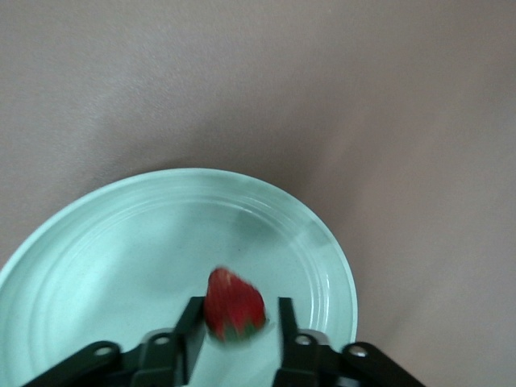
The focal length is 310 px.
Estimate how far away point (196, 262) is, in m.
0.184
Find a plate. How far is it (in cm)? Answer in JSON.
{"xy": [97, 242], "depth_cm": 16.5}
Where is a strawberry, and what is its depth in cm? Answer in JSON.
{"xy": [234, 305], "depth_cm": 14.2}
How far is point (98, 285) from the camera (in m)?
0.171
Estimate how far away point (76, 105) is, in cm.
15.9
